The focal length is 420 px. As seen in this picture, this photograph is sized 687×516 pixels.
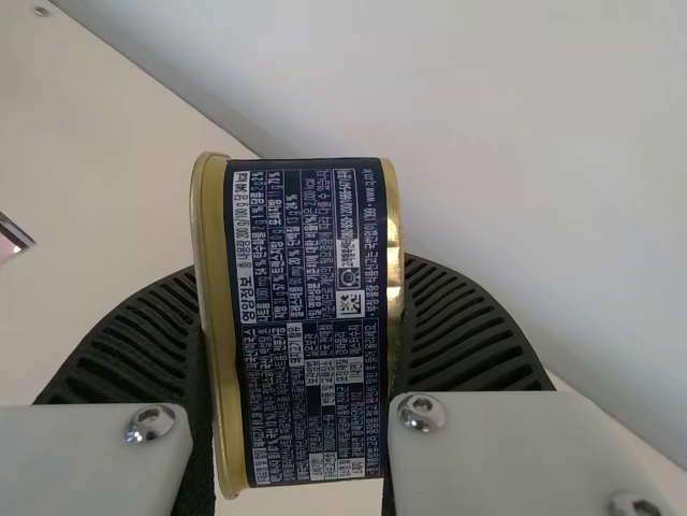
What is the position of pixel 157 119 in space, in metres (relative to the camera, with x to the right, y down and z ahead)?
(-0.186, -0.137, 0.416)

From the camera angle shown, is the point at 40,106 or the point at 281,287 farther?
the point at 40,106

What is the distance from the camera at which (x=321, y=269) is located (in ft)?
0.295

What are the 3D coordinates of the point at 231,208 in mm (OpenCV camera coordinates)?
(-23, -10, 87)

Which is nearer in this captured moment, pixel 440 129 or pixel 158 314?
pixel 158 314

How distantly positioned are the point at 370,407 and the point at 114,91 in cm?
45.0

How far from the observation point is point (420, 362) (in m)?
0.080

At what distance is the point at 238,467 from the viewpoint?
9.6 centimetres

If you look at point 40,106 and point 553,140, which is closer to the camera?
point 553,140

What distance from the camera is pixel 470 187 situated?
1.195 ft

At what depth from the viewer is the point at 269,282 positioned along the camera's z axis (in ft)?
0.293

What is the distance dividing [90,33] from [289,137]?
9.90 inches

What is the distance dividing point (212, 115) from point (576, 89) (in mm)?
362

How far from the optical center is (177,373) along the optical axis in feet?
0.254

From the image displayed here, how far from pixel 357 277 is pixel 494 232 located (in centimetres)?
31.7

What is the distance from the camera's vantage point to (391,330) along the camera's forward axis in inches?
3.69

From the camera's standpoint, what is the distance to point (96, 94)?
41.3 centimetres

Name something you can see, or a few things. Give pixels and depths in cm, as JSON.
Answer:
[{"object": "dark blue can", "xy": [306, 324], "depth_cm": 9.1}]
